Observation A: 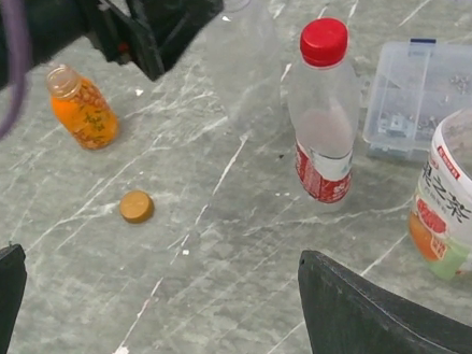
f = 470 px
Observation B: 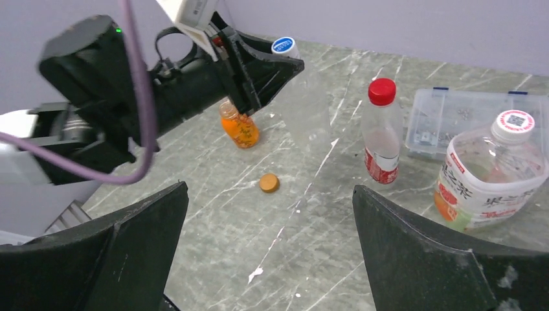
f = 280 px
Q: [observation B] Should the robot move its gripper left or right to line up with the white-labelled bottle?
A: Right.
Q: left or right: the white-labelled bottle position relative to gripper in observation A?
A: Right.
